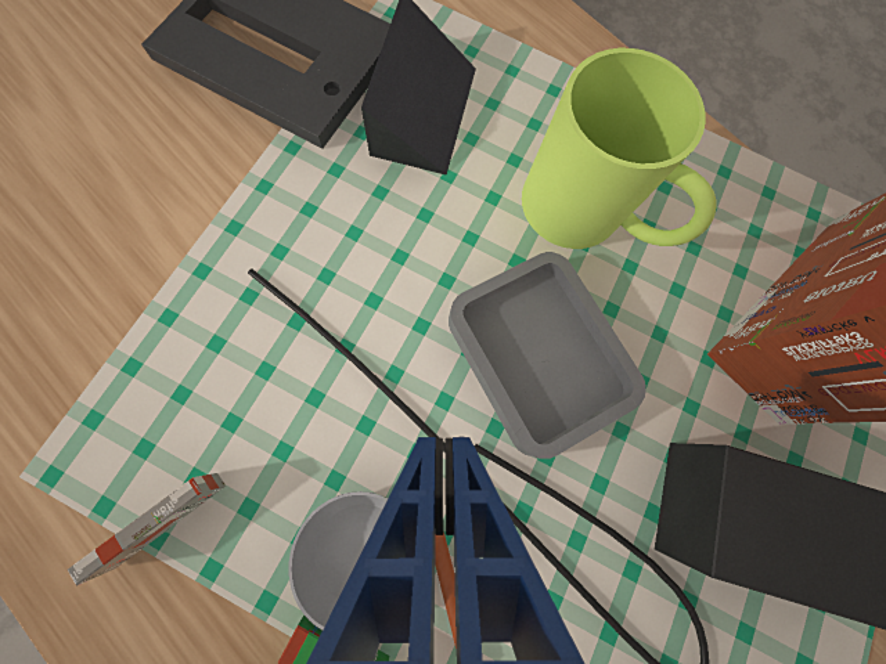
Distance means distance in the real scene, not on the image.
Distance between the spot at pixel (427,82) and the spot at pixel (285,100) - 9.9cm
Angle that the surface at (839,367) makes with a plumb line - 0 degrees
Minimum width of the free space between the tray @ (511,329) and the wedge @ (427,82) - 8.7cm
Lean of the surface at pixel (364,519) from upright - 90 degrees
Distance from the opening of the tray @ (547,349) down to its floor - 1.2cm
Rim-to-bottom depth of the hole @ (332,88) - 0.5cm
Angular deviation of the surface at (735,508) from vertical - 90 degrees
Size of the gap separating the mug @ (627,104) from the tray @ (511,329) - 1.7cm
